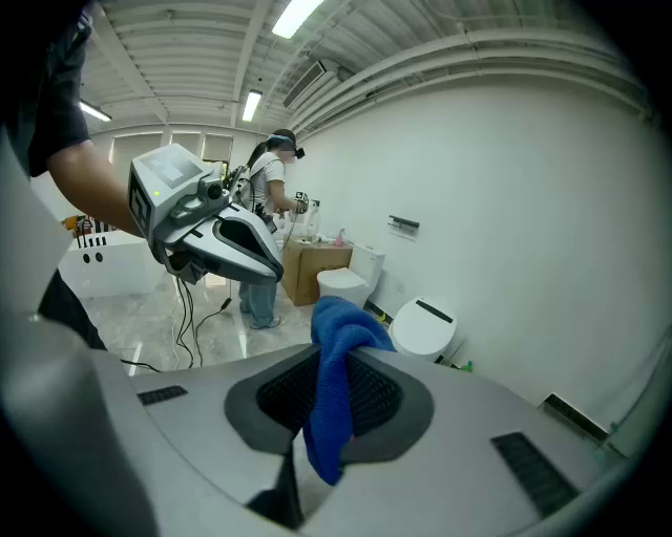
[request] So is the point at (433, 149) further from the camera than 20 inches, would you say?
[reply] Yes
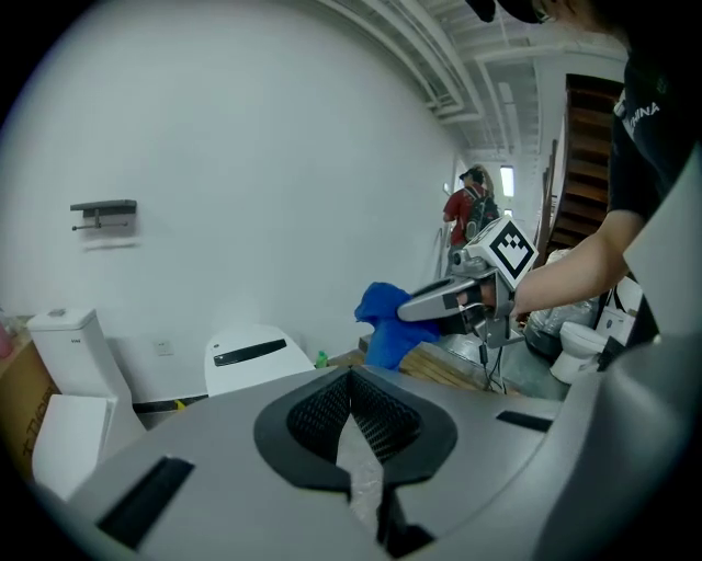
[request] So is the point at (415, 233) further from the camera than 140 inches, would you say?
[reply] No
